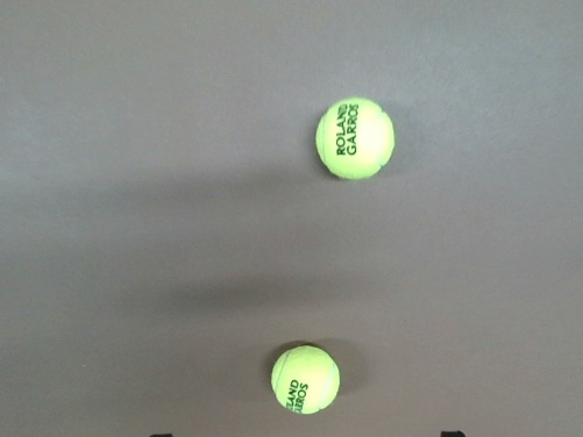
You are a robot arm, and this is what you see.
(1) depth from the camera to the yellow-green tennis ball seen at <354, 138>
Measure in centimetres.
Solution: roughly 36 centimetres
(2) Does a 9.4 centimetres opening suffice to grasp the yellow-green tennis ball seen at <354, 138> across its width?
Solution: yes
